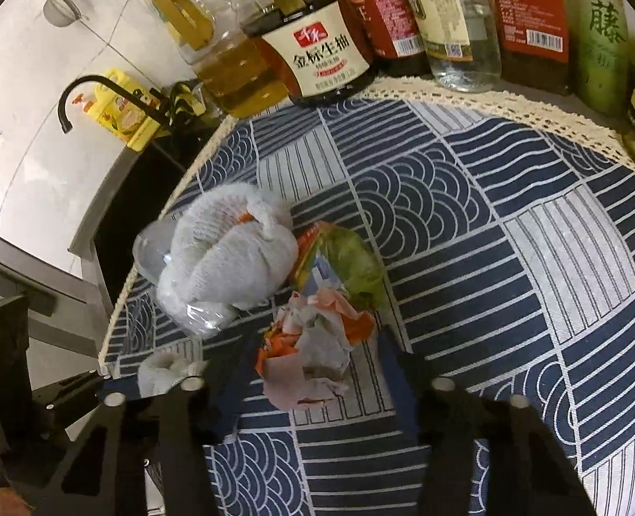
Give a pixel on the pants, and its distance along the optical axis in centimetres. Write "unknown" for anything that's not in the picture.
unknown
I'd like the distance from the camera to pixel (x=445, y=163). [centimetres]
15.5cm
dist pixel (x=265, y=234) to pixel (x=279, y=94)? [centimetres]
23.1cm
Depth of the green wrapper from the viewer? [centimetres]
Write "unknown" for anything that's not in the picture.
13.2cm
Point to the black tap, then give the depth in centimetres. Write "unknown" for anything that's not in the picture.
(x=125, y=94), 41.9cm
